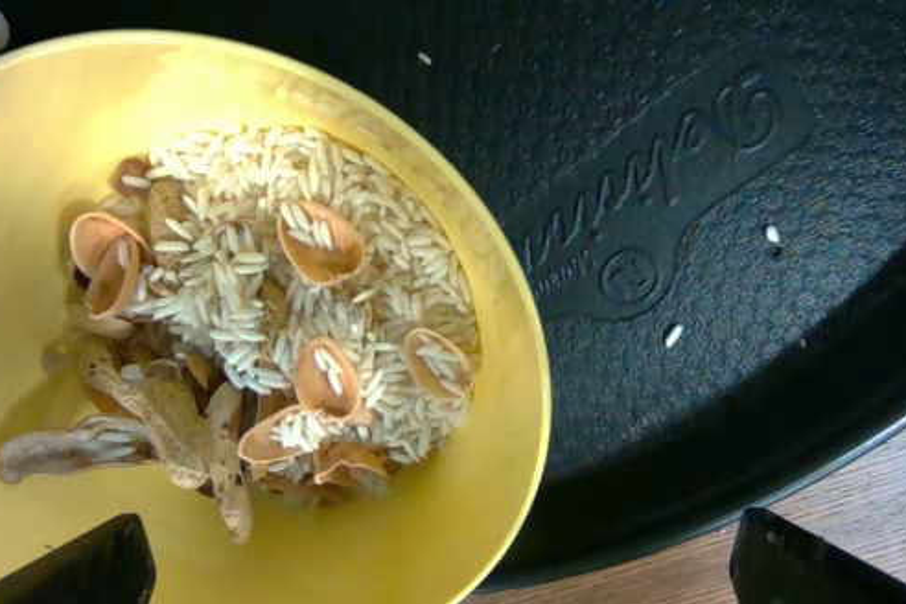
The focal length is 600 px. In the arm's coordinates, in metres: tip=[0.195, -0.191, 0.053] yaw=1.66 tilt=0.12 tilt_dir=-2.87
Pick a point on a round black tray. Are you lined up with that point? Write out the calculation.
Round black tray: pixel (778, 242)
Where the gripper would land: (447, 426)
Error right in the image ≈ 0.077 m
Error up in the image ≈ 0.038 m
Image right, in the arm's axes = (cos(yaw), sin(yaw)) = (cos(1.66), sin(1.66)) = (-0.089, 0.996)
Image up, in the arm's axes = (-sin(yaw), cos(yaw)) = (-0.996, -0.089)
Move = error right × image right + error up × image up = 0.077 × (-0.089, 0.996) + 0.038 × (-0.996, -0.089) = (-0.045, 0.073) m
Goal = tip + move = (0.195, -0.191) + (-0.045, 0.073) = (0.150, -0.118) m
Length of the move = √((-0.045)² + 0.073²) = 0.086 m
Lined up (within 0.02 m)? 0.086 ≥ 0.02, so no
